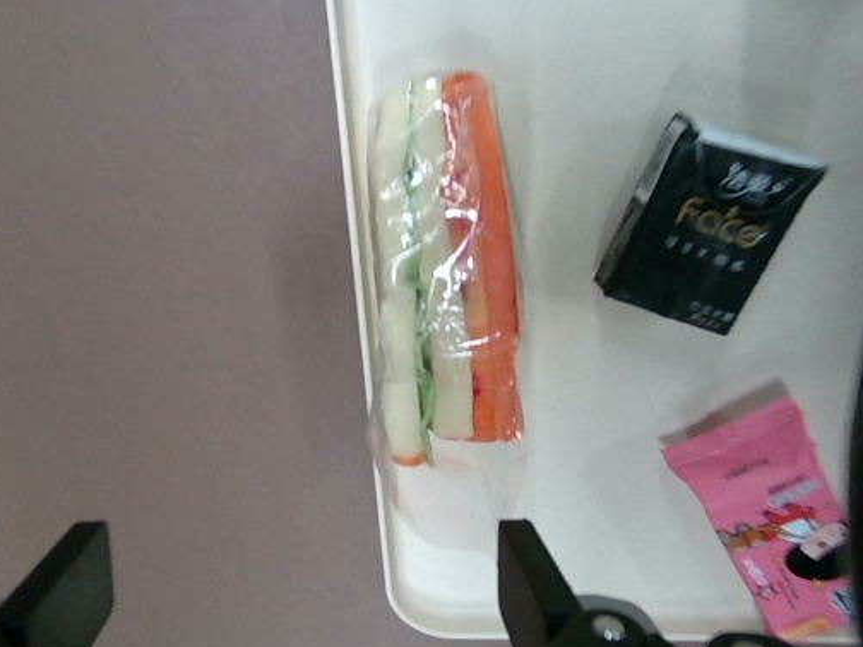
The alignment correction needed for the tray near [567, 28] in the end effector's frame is 91 mm right and 143 mm up.
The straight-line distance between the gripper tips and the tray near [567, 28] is 204 mm.
